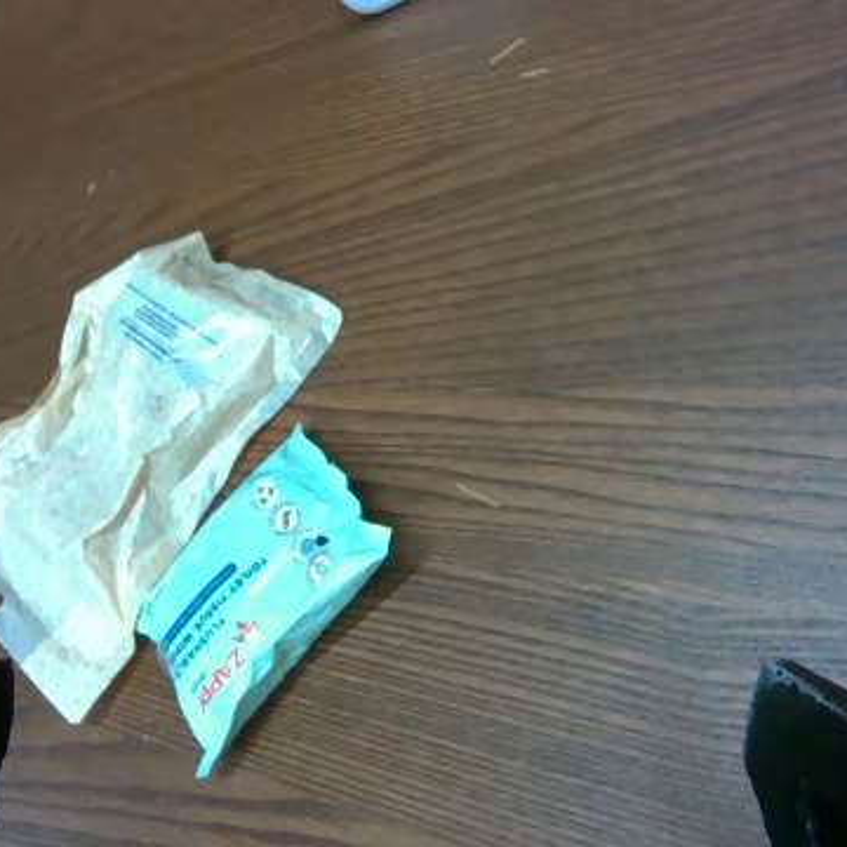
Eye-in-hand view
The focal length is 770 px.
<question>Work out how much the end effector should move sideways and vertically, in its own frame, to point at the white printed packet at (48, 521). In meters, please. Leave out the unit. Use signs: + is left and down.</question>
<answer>(0.165, 0.134)</answer>
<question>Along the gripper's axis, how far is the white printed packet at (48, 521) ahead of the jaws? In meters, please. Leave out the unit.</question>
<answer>0.253</answer>
